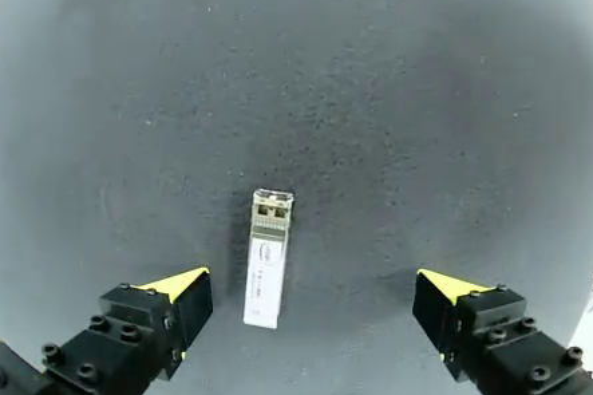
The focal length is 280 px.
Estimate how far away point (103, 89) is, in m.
0.103
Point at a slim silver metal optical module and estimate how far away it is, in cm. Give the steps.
Location: (269, 205)
Edge pixels: (249, 256), (284, 261)
Size in the image = sqrt((284 - 249)^2 + (261 - 256)^2) = 35 px
True size ≈ 1.3 cm
Distance from the camera = focal length * true size / size in the image = 280 * 1.3 / 35 = 10.4 cm
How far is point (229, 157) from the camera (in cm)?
10.3
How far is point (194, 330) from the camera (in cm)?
8.3
